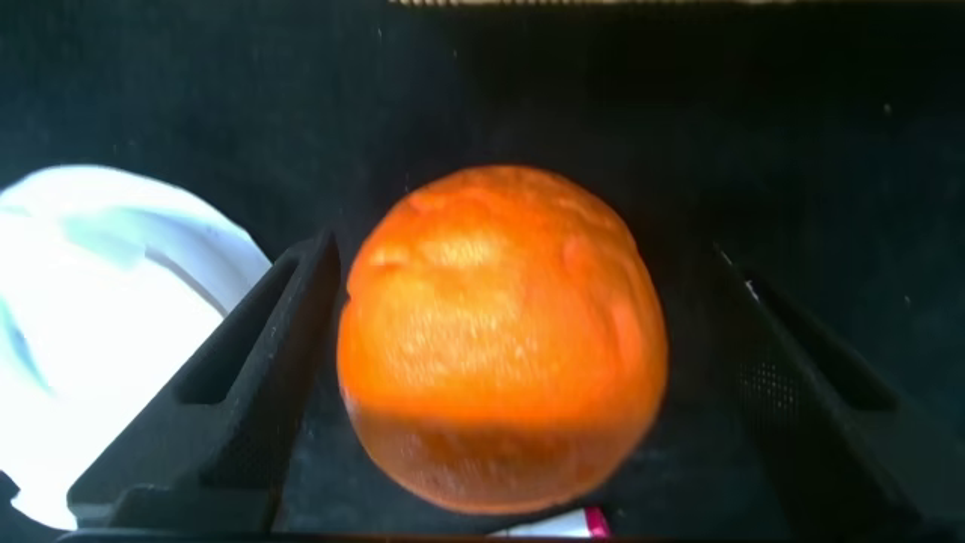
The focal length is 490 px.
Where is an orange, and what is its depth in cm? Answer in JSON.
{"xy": [505, 341], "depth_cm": 7.8}
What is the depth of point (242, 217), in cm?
14.2
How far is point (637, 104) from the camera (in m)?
0.125
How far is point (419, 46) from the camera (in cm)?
12.1
